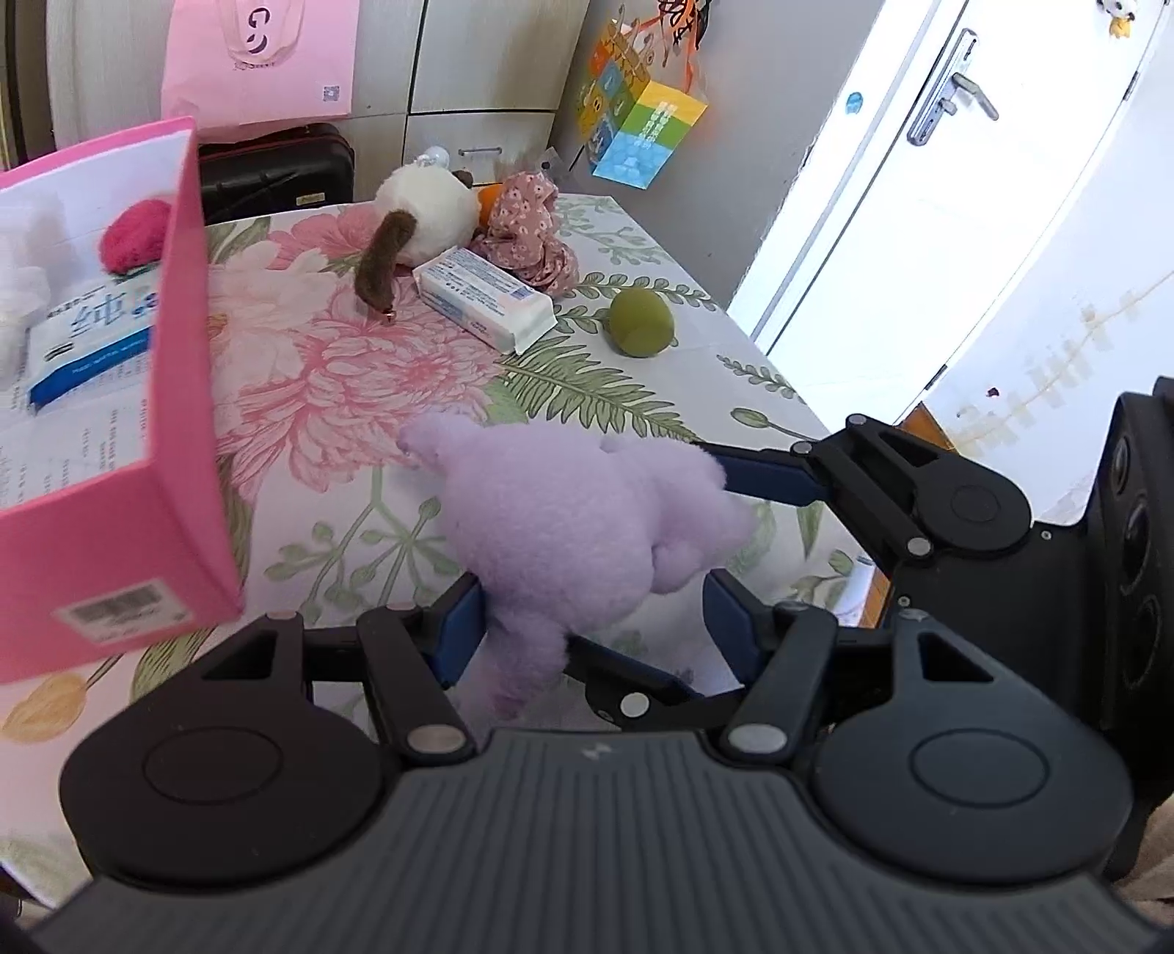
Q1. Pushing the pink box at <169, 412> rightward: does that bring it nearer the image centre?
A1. yes

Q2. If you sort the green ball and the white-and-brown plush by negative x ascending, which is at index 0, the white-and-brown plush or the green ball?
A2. the green ball

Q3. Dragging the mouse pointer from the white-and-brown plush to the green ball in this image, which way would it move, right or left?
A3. right

